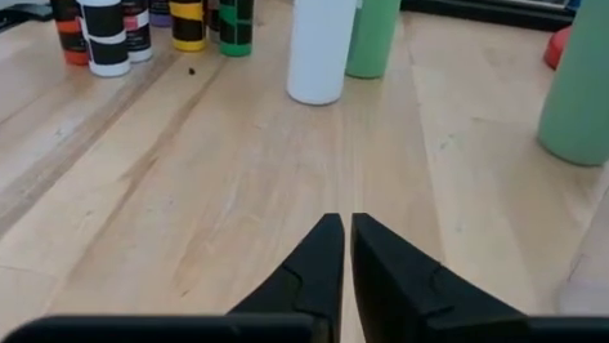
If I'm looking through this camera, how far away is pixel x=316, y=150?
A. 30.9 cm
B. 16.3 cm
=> A
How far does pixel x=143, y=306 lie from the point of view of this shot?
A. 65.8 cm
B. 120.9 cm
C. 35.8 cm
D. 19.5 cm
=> D
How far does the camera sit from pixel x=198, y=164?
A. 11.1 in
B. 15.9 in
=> A
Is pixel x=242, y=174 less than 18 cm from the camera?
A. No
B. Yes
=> A
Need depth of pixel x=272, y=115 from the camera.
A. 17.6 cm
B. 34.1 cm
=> B
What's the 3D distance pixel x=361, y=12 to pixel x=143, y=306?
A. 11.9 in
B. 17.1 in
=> A
